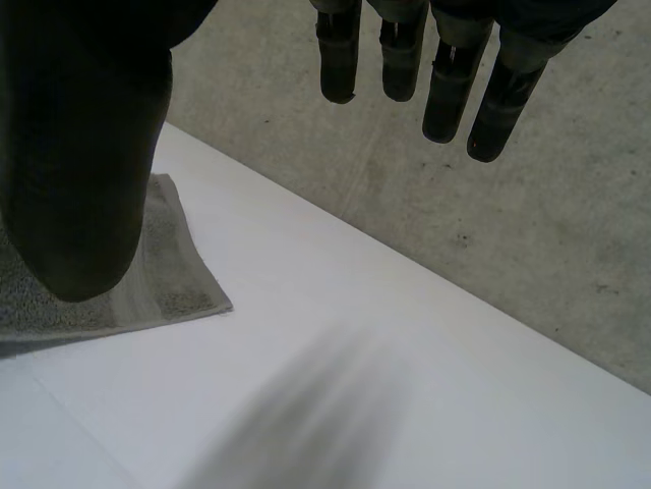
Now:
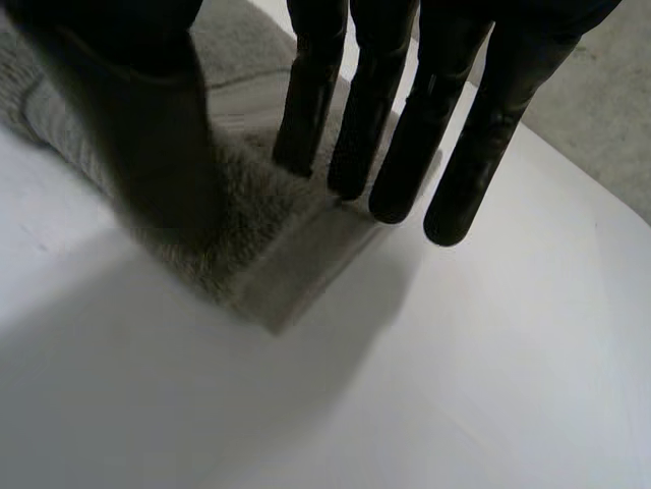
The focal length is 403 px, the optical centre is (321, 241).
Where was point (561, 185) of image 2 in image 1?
[629, 428]
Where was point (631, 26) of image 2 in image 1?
[641, 270]
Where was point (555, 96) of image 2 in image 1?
[591, 323]
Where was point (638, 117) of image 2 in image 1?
out of view
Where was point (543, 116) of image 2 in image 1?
[584, 340]
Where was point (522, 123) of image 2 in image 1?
[565, 347]
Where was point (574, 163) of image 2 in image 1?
[628, 382]
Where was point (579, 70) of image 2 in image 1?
[606, 303]
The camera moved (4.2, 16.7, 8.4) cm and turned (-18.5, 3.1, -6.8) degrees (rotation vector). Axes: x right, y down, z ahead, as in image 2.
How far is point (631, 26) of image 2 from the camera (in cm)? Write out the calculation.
Match in image 1: (641, 270)
Lens distortion: small
Corrected for the turn = (641, 270) rotated by (18.5, -3.1, 6.8) degrees = (613, 176)
Disparity in y = 176 - 26 = 150 px
Pixels from centre = 176 - 241 = -65 px
Depth = (focal length * move down - pixels from centre * move ahead) / disparity = (403 * 16.7 - (-65) * 8.4) / 150 = (6730.1 - (-546)) / 150 = 7276.1 / 150 = 48.5 cm
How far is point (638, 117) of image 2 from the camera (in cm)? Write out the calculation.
Match in image 1: out of view, so can't triangulate
Depth ≈ 50.9 cm
